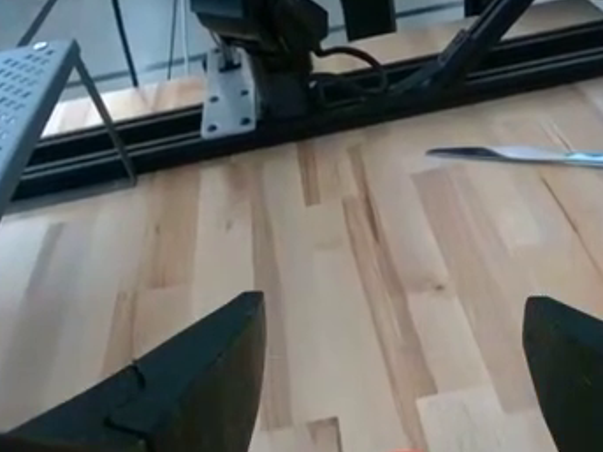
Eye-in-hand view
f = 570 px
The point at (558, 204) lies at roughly 39.8 cm from the camera.
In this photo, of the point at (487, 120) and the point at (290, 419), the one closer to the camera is the point at (290, 419).
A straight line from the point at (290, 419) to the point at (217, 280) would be 12.7 cm long.
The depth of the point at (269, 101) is 51.5 cm.
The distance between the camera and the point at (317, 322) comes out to 36.4 cm.
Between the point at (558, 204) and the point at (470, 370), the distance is 15.5 cm.
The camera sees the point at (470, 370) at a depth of 31.7 cm.
